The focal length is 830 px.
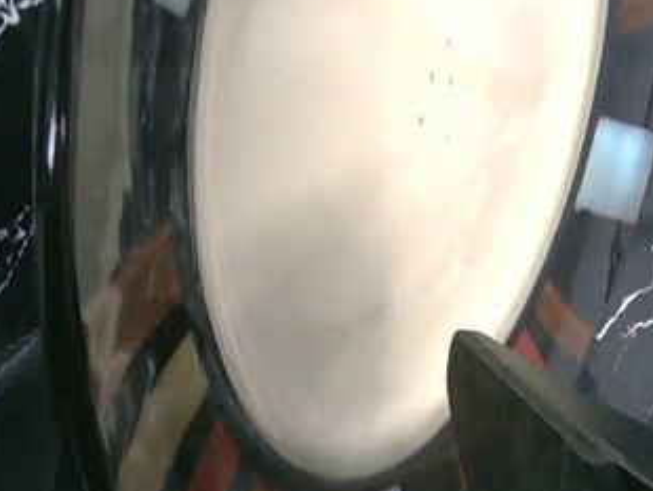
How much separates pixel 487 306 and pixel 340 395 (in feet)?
0.21

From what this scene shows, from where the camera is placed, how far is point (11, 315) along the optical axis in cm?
17.7

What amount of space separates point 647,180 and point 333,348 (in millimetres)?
158

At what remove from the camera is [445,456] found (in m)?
0.19

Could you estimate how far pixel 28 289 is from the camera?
179 millimetres

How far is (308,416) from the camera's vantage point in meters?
0.14

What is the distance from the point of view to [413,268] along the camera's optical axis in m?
0.17

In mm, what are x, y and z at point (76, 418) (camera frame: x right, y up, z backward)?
(-28, -19, -89)

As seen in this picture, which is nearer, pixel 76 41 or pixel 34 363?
pixel 76 41

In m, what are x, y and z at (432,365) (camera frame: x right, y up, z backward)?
(0.023, -0.026, -0.184)

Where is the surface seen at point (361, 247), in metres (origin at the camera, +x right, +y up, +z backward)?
(0.006, 0.000, -0.149)

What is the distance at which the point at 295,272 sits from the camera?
0.435ft

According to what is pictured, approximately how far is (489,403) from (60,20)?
82 millimetres

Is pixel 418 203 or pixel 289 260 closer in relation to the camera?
pixel 289 260

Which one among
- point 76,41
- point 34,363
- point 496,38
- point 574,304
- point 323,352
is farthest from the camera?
point 574,304

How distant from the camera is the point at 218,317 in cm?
11.3

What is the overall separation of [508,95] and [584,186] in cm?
6.2

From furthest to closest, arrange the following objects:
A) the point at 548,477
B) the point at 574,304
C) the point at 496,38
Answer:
1. the point at 574,304
2. the point at 496,38
3. the point at 548,477

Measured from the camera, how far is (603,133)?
234 millimetres

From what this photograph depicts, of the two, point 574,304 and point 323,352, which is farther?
point 574,304

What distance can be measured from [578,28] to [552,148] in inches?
1.19

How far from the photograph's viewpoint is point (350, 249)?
0.478ft

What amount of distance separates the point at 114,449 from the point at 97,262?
0.02 metres
